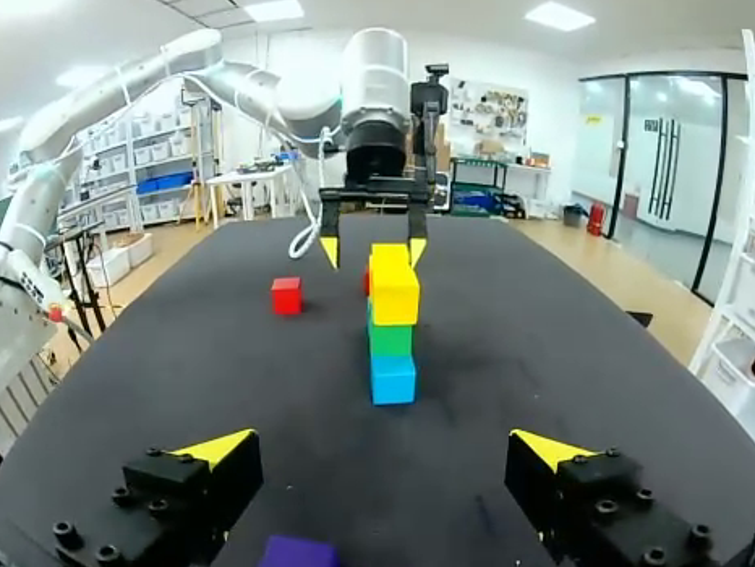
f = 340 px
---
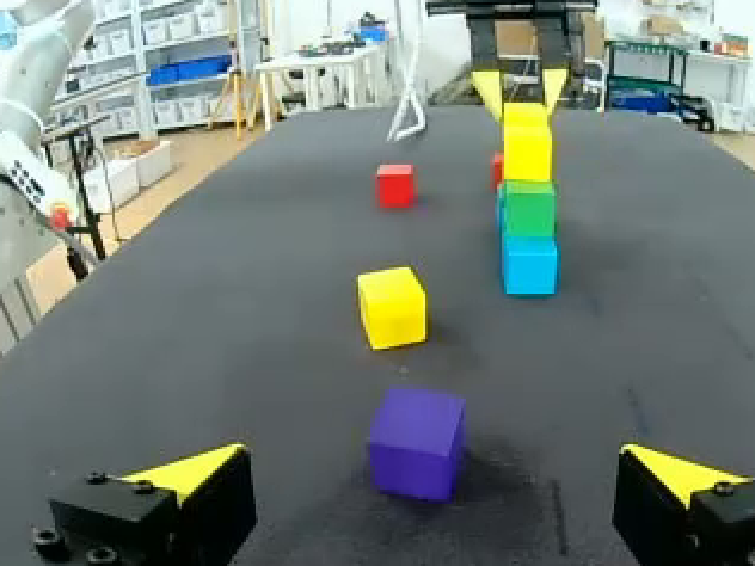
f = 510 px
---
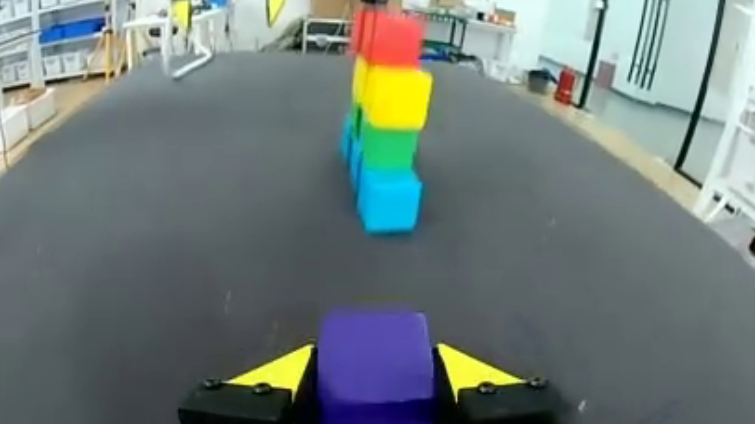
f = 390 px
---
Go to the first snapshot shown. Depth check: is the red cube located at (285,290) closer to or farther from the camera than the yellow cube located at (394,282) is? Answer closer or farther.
farther

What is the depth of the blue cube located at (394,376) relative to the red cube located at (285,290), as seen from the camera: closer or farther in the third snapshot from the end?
closer

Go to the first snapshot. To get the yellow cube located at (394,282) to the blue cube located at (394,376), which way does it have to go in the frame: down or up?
down

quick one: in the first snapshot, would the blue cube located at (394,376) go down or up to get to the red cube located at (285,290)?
up

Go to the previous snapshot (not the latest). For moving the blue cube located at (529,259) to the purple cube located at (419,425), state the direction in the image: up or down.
down

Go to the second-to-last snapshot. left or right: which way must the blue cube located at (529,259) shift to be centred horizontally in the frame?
left

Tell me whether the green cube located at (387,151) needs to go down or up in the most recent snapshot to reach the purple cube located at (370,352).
down

